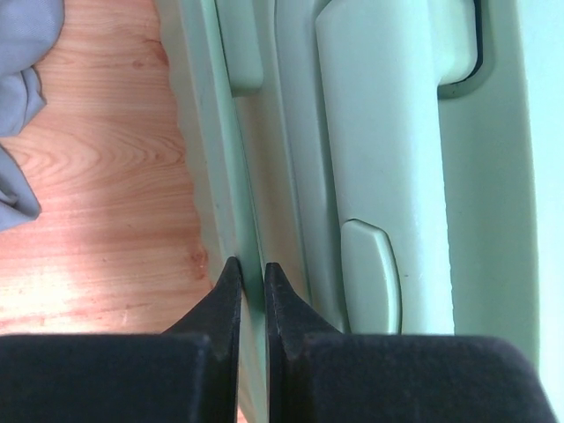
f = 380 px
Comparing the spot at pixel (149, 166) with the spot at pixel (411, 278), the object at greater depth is the spot at pixel (149, 166).
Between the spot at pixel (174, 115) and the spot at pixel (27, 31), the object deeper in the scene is the spot at pixel (174, 115).
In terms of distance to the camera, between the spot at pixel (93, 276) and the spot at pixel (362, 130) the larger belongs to the spot at pixel (93, 276).
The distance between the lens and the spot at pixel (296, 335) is 77 millimetres.
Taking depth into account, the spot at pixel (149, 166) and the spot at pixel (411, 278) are 261 millimetres apart.
